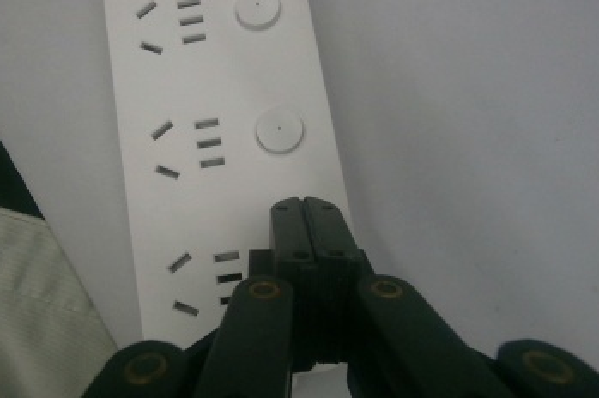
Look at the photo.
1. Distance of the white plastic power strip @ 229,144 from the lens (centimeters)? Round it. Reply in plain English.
The white plastic power strip @ 229,144 has a depth from the camera of 12 centimeters.
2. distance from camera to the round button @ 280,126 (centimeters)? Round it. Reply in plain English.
By my estimate, the round button @ 280,126 is 11 centimeters from the camera.
